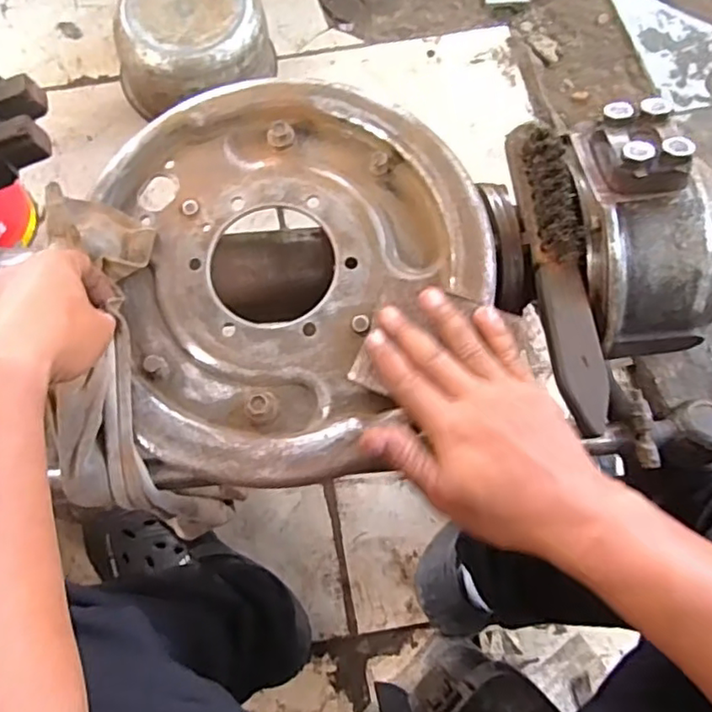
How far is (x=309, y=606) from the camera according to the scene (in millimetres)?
713

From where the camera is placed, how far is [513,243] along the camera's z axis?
1.504 ft

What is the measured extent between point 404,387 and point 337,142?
201 mm

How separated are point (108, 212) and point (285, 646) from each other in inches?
17.57

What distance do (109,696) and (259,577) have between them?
30.8 centimetres

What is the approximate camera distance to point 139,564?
2.151ft

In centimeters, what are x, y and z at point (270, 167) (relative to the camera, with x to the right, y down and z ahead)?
(-6.6, -14.5, 45.4)

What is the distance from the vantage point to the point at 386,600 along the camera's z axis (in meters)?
0.726

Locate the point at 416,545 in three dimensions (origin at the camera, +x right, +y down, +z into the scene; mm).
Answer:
(67, 219, 745)

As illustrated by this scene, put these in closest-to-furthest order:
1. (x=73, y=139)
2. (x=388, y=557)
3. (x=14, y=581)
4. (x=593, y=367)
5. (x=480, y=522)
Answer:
(x=14, y=581), (x=480, y=522), (x=593, y=367), (x=388, y=557), (x=73, y=139)

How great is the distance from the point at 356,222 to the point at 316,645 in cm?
50.0

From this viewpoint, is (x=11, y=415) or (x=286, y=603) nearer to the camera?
(x=11, y=415)

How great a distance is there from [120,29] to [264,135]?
467 mm

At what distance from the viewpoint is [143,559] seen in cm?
65.5

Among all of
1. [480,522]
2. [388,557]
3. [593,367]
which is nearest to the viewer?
[480,522]

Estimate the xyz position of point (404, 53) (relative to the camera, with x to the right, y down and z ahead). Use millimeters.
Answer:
(73, -466, 918)

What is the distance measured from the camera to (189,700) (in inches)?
13.22

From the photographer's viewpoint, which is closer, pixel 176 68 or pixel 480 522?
pixel 480 522

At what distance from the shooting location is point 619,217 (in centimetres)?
43.2

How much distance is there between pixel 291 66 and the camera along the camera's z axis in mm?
888

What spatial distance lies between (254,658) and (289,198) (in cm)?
40.4

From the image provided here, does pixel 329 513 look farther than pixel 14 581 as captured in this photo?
Yes

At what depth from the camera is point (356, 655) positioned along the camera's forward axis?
71.0 centimetres
